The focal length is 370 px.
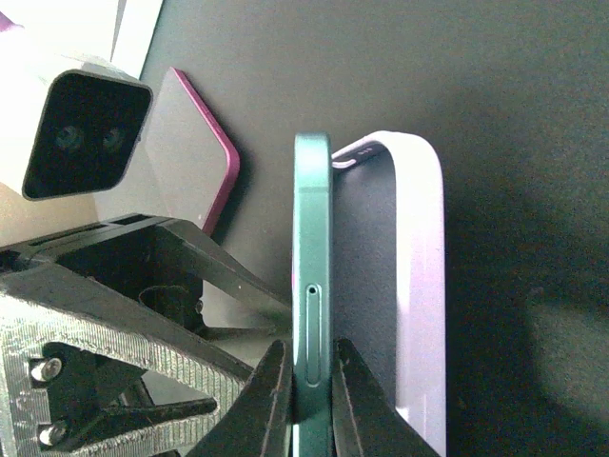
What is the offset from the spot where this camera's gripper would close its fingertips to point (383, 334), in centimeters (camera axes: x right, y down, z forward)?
(1.9, -0.5, 0.3)

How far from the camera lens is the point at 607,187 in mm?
81

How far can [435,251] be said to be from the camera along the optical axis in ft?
0.242

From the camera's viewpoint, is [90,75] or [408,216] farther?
[90,75]

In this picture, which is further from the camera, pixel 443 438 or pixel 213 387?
pixel 213 387

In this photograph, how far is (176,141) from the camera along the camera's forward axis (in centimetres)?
25.0

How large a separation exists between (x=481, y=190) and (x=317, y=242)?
5.6 cm

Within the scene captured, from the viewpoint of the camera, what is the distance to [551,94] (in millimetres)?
90

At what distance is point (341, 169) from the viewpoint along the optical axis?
11.6 centimetres

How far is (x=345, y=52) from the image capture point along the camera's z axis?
0.146 m

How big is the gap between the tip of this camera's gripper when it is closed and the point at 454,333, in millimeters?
42

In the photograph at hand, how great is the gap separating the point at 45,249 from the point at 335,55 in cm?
12.7

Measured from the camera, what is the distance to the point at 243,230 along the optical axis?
195mm

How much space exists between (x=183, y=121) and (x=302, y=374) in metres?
0.213

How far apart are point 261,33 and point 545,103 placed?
0.492ft

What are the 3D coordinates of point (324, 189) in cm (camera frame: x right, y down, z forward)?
(0.5, -0.8, 7.4)

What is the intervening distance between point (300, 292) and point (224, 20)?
0.217 meters

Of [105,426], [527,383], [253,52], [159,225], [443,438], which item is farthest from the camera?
[253,52]

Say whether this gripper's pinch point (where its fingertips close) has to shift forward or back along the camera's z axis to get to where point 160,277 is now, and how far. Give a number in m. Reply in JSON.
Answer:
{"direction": "forward", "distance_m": 0.063}

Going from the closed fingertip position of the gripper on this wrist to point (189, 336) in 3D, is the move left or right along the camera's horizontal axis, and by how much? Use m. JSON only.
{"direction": "left", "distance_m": 0.035}

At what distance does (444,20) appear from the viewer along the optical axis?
11.4 centimetres

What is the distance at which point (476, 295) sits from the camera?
0.331 ft

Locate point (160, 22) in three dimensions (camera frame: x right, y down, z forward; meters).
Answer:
(-0.124, -0.184, 0.327)

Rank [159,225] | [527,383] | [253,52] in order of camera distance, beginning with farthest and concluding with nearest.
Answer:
[253,52]
[159,225]
[527,383]

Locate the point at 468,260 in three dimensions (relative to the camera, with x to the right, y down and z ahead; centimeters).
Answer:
(4.7, 0.9, 10.3)

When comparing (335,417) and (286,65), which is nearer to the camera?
(335,417)

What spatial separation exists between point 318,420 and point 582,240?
0.071 metres
